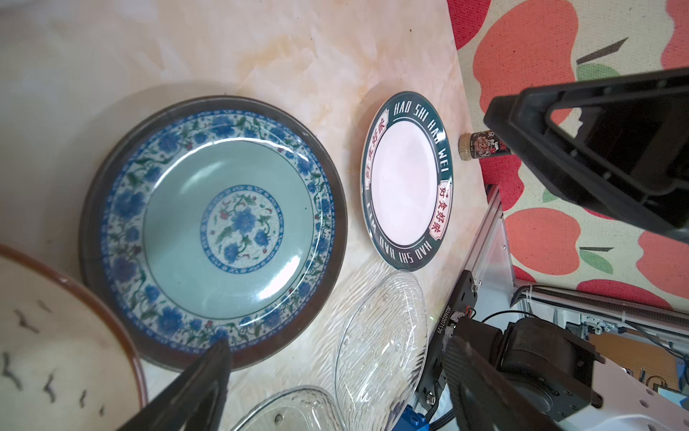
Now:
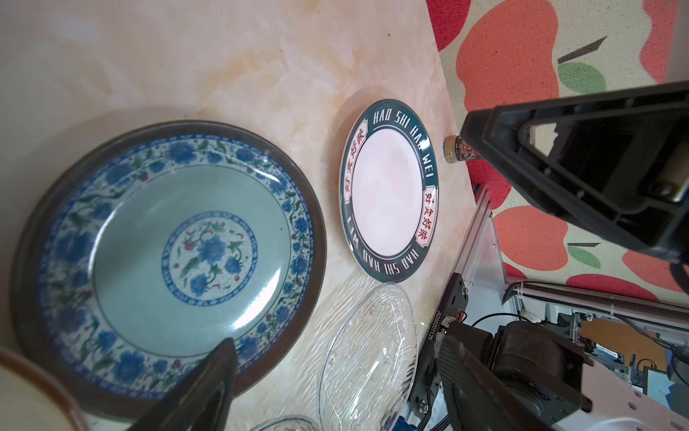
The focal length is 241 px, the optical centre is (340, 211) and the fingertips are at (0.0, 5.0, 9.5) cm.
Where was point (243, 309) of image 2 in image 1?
[269, 281]
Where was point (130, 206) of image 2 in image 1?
[176, 172]
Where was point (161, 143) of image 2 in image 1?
[206, 116]
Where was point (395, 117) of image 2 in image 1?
[414, 110]
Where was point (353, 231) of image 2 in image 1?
[372, 217]
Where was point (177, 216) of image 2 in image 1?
[216, 186]
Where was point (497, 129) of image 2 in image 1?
[524, 111]
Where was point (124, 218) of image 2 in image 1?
[171, 183]
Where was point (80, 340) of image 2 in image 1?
[131, 290]
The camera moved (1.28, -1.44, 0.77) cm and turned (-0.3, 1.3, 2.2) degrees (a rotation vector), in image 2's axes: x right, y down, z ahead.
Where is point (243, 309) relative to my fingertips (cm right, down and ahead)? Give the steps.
Same point in image 1: (269, 281)
Lens distortion: small
With the camera's turn undone = (269, 281) rotated by (0.3, -1.3, -2.2) degrees = (266, 283)
Disparity in y = 283 - 309 = -26 px
Pixels from centre = 283 - 211 = 72 px
Depth = (focal length × move down - pixels from centre × move ahead) / disparity = (241 × (-1.44) - 72 × 0.77) / (-26) = (-347.04 - 55.44) / (-26) = -402.48 / (-26) = 15.5 cm
Right of the camera ≈ -6.2 cm
Down from the camera ≈ 5.9 cm
From the fingertips = (right, down, depth) - fingertips = (-6.2, 5.9, 15.5) - (0.0, 5.0, 9.5) = (-6.2, 0.9, 6.0) cm
Would the fingertips close on that exact spot? no
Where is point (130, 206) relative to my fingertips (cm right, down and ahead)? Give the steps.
Same point in image 1: (176, 172)
Lens distortion: small
With the camera's turn undone = (176, 172) rotated by (0.3, -1.3, -2.2) degrees = (166, 177)
Disparity in x = 166 - 130 = 36 px
Pixels from centre = 166 - 340 = -174 px
Depth = (focal length × move right - pixels from centre × move ahead) / disparity = (241 × 1.28 - (-174) × 0.77) / 36 = (308.48 - (-133.98)) / 36 = 442.46 / 36 = 12.3 cm
Right of the camera = (x - centre x) × depth / focal length = (130 - 340) × 12.3 / 241 = -10.7 cm
Down from the camera = (y - centre y) × depth / focal length = (206 - 211) × 12.3 / 241 = -0.3 cm
From the fingertips = (right, down, depth) - fingertips = (-10.7, -0.3, 12.3) - (0.0, 5.0, 9.5) = (-10.7, -5.3, 2.8) cm
Would the fingertips close on that exact spot? no
